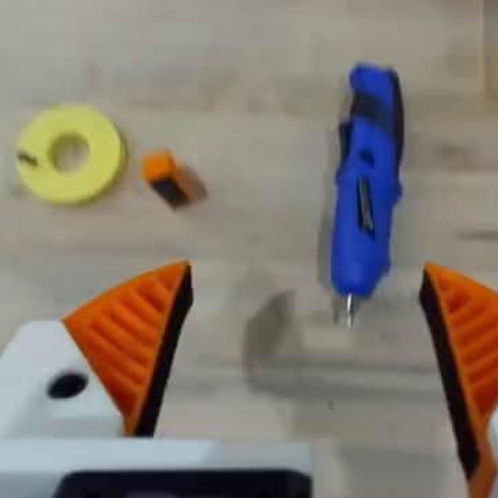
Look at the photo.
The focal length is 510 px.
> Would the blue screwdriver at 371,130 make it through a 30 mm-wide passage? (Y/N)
N
